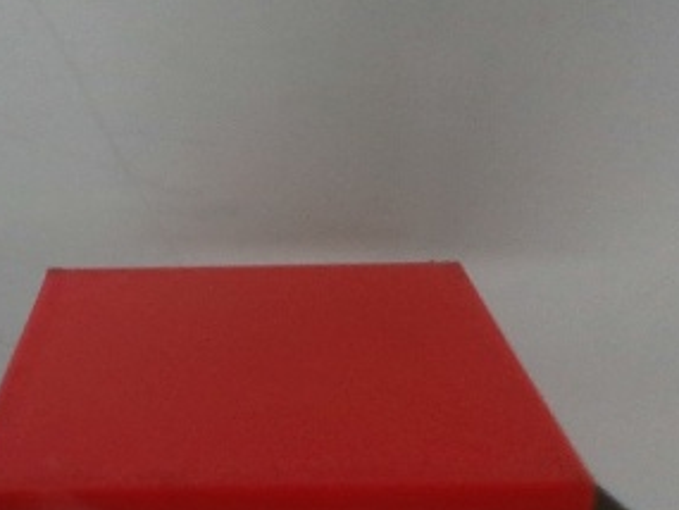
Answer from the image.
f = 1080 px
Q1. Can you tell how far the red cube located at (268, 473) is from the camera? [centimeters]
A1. 9.0 cm

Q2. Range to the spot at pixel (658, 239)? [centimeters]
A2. 17.5 cm

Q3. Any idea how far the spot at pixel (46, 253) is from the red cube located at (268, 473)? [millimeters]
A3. 92 mm

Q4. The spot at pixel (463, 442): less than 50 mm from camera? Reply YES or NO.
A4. NO

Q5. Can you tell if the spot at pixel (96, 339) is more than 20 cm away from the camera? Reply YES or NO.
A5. NO

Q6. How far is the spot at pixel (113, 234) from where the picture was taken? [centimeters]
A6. 16.9 cm

